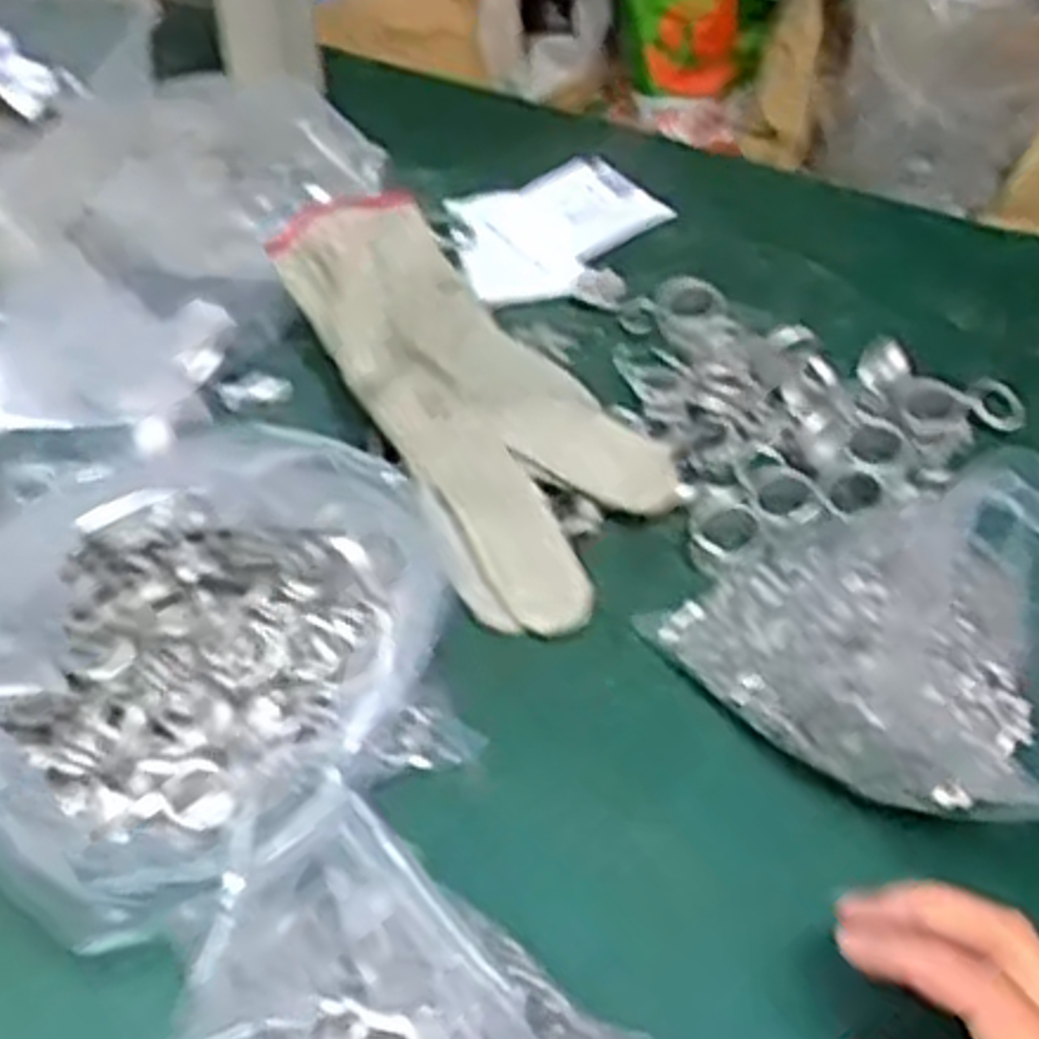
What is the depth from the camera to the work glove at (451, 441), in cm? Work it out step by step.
Edge pixels: (273, 263), (585, 569)
True size across the view: about 17.2 cm
Size in pixels = sqrt((585 - 273)^2 + (569 - 263)^2) = 437 px
Focal length: about 1460 px
Depth = focal length * true size / size in pixels = 1460 * 17.2 / 437 = 57.5 cm
